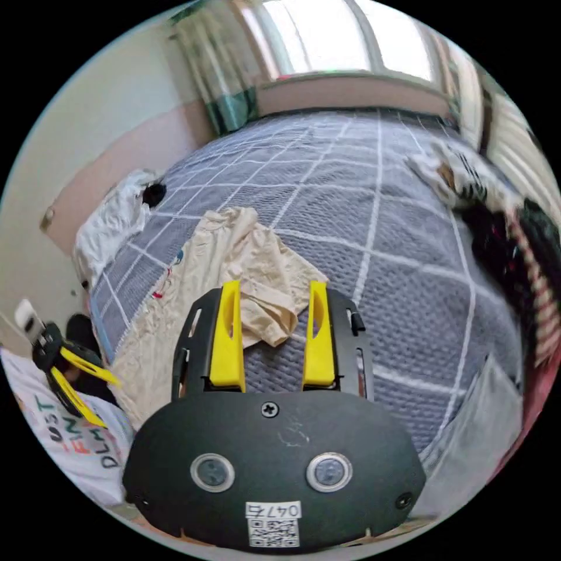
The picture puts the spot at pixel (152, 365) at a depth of 21 centimetres.
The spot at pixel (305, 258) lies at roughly 26 centimetres from the camera.
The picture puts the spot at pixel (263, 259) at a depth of 26 centimetres.
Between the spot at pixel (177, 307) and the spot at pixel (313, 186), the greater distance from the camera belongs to the spot at pixel (313, 186).
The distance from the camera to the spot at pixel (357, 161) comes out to 38 centimetres.
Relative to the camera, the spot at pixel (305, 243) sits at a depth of 27 centimetres.
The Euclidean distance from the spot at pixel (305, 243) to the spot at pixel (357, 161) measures 36 centimetres.
